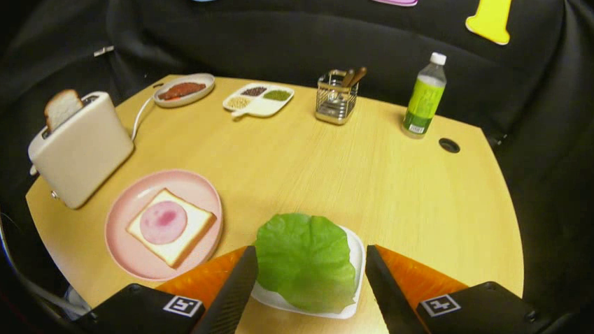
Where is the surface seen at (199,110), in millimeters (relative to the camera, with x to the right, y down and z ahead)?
(-265, -172, 563)

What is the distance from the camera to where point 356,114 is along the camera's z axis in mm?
521

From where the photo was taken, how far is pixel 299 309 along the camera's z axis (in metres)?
0.212

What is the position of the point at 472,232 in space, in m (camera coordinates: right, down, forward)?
(0.272, 0.123, 0.270)

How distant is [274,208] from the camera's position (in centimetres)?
33.3

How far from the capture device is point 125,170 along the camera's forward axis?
39.2 centimetres

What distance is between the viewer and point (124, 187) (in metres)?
0.355

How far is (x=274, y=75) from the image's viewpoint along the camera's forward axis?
69.6cm

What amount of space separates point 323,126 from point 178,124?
1.175 ft

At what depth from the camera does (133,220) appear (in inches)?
10.85

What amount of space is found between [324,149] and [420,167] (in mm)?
187

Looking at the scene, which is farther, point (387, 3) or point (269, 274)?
point (387, 3)

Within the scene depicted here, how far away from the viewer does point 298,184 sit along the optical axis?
36.6 cm

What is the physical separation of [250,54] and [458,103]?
0.700 metres

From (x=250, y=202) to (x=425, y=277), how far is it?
0.936 feet

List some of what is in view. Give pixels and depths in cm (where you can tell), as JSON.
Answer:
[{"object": "green lettuce leaf", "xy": [305, 260], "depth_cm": 25.3}, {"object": "green bottle", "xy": [424, 96], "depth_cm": 38.3}, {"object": "small white tray", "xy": [357, 249], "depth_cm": 26.8}, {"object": "pink plate", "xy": [123, 249]}, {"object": "cream toaster", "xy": [82, 156]}]

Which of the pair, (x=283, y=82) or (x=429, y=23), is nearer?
(x=429, y=23)
